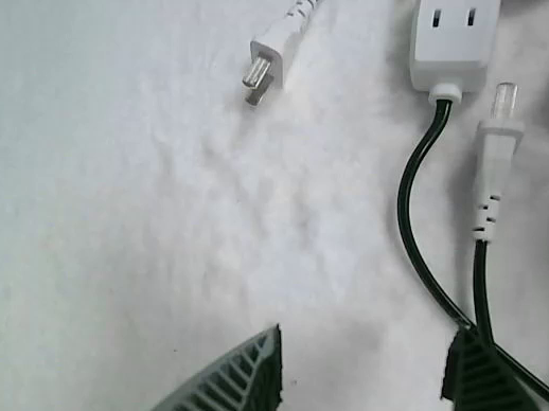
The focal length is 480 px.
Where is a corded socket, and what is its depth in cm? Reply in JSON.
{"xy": [456, 27], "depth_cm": 14.8}
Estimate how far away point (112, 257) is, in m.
0.18
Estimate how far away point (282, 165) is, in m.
0.17
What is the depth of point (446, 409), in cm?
13.9
